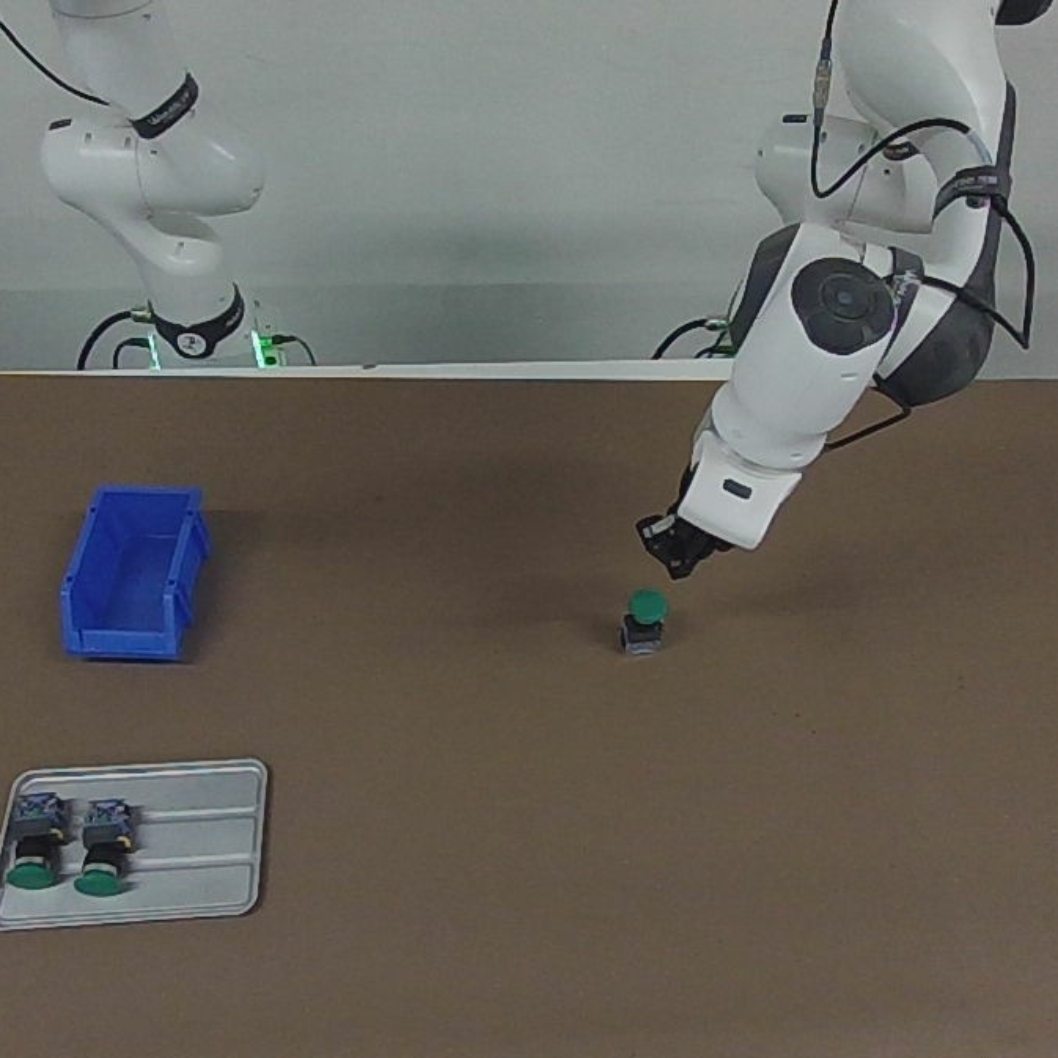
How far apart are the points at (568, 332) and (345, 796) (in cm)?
133.1
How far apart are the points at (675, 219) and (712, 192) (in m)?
0.079
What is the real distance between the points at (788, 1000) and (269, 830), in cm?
47.7
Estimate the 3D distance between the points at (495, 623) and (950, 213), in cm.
56.1
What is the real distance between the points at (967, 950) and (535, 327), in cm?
146.0
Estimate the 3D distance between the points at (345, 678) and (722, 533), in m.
0.446
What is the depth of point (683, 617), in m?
1.037
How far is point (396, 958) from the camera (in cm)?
83.0
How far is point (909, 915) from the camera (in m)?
0.856
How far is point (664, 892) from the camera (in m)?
0.867
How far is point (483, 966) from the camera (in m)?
0.828
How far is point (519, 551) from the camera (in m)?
1.083
